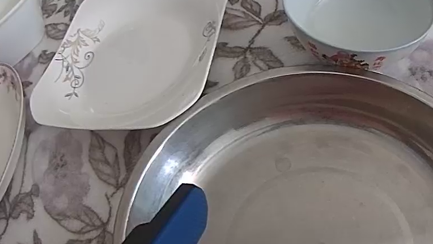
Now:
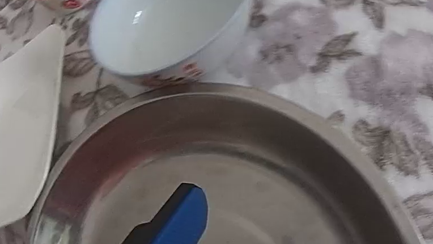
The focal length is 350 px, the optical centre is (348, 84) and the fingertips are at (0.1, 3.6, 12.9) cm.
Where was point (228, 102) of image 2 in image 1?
[400, 95]
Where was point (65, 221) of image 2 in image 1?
[193, 149]
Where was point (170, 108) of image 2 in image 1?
[344, 84]
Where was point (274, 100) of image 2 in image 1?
out of view
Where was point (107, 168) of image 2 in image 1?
[256, 114]
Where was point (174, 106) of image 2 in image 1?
[349, 84]
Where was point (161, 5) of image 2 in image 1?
[341, 0]
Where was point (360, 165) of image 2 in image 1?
out of view
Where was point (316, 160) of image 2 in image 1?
out of view
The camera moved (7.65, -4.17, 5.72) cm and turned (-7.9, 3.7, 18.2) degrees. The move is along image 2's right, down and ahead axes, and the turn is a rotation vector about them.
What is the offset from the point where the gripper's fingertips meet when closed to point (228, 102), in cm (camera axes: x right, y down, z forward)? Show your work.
In image 1: (400, 95)
Lens distortion: small
With the camera's turn undone = (400, 95) rotated by (7.9, -3.7, -18.2) degrees = (371, 34)
Disparity in x = 371 − 228 = 143 px
Pixels from centre = 371 − 348 = 23 px
Depth = (focal length × move right − pixels from centre × move ahead) ÷ disparity = (350 × 7.65 − 23 × 5.72) ÷ 143 = (2677.5 − 131.56) ÷ 143 = 2545.94 ÷ 143 = 17.8 cm
Right of the camera ≈ -6.4 cm
Down from the camera ≈ 0.9 cm
From the fingertips = (right, down, depth) − fingertips = (-6.4, 0.9, 17.8) − (0.1, 3.6, 12.9) = (-6.5, -2.7, 4.9) cm
If I closed now, would that point be between the fingertips? no
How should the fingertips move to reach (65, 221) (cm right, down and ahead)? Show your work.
In image 1: (193, 149)
Lens distortion: too large to triangulate
Depth by eye ≈ 15.0 cm
Right of the camera ≈ -17.5 cm
Down from the camera ≈ 8.5 cm
From the fingertips = (right, down, depth) − fingertips = (-17.5, 8.5, 15.0) − (0.1, 3.6, 12.9) = (-17.6, 4.9, 2.1) cm
If I closed now, would that point be between the fingertips? no
